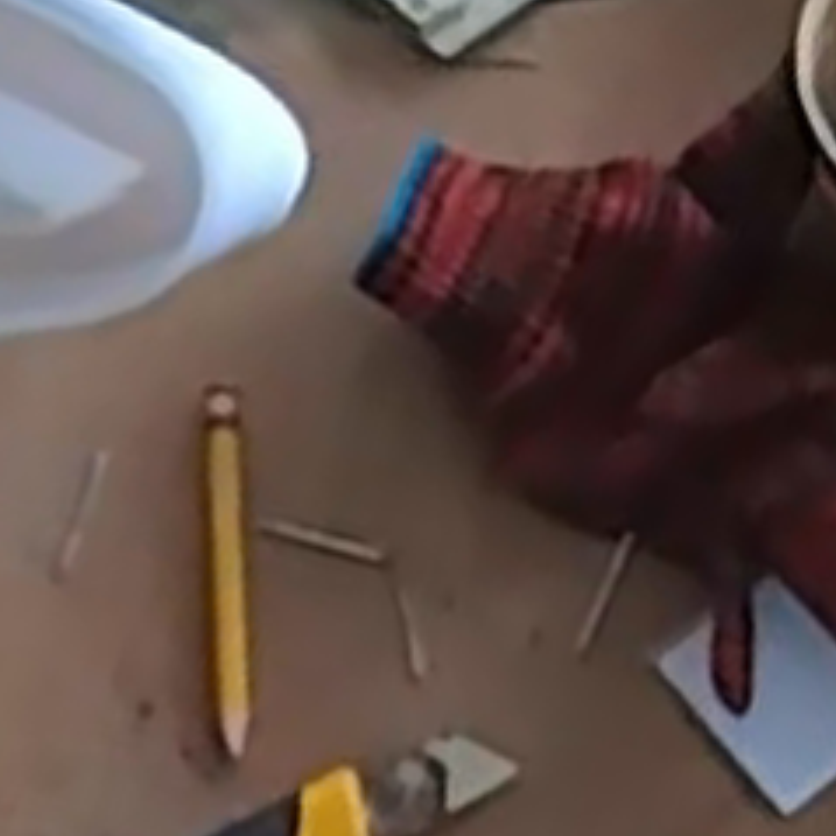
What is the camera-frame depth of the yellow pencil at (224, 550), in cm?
66.0
